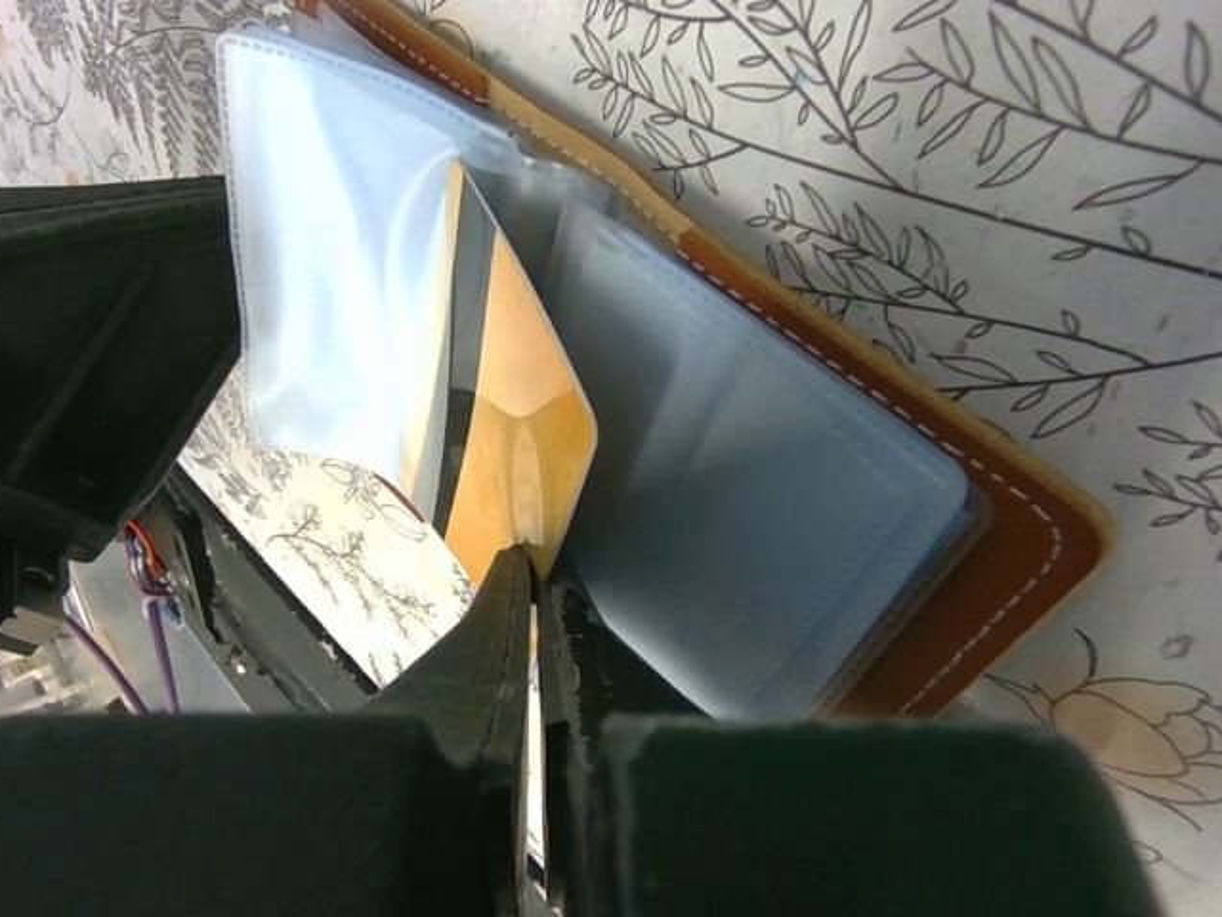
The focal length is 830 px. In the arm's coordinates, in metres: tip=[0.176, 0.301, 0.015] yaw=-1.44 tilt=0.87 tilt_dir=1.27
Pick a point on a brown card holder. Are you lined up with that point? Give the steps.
Brown card holder: pixel (1039, 553)
Spot straight below the gripper: (585, 542)
Error right in the image ≈ 0.072 m
Error up in the image ≈ 0.038 m
Image right, in the arm's axes = (cos(yaw), sin(yaw)) = (cos(-1.44), sin(-1.44)) = (0.130, -0.991)
Image up, in the arm's axes = (-sin(yaw), cos(yaw)) = (0.991, 0.130)
Move = error right × image right + error up × image up = 0.072 × (0.130, -0.991) + 0.038 × (0.991, 0.130) = (0.047, -0.066) m
Target = tip + move = (0.176, 0.301) + (0.047, -0.066) = (0.223, 0.235) m
Distance to move = √(0.047² + (-0.066)²) = 0.081 m
Lined up (within 0.02 m)? 0.081 ≥ 0.02, so no
